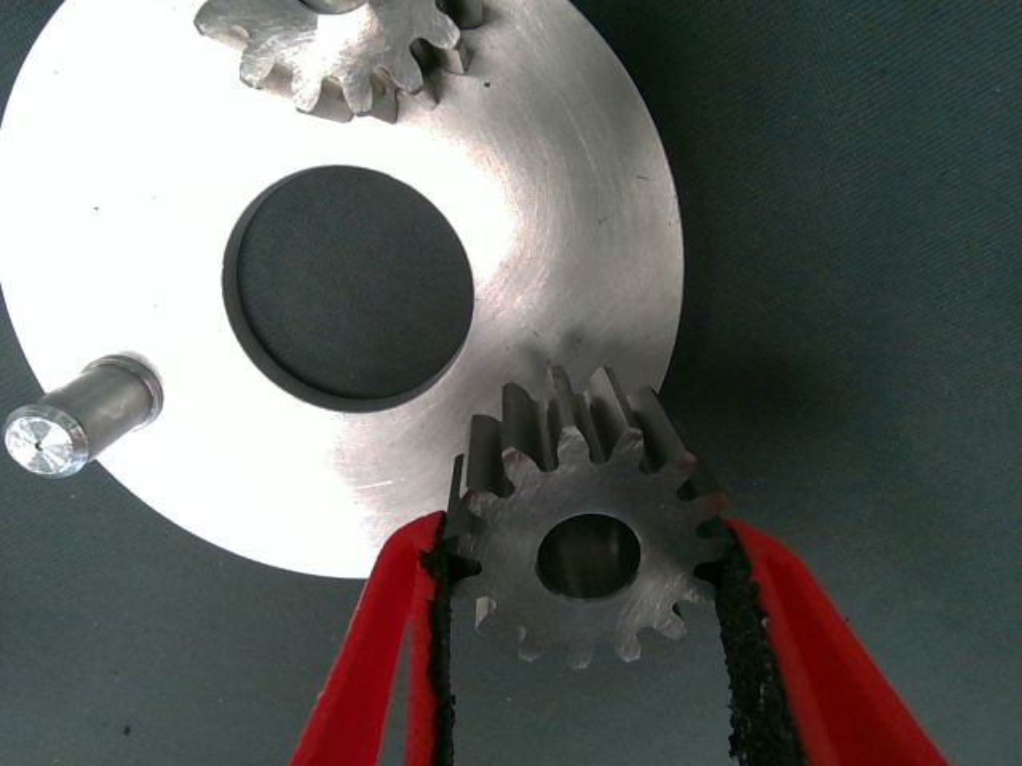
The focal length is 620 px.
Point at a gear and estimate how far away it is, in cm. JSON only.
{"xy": [586, 501], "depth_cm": 8.6}
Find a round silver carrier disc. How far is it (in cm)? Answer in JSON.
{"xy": [139, 150], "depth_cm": 11.1}
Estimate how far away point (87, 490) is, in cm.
14.0
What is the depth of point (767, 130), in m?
0.123
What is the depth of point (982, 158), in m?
0.127
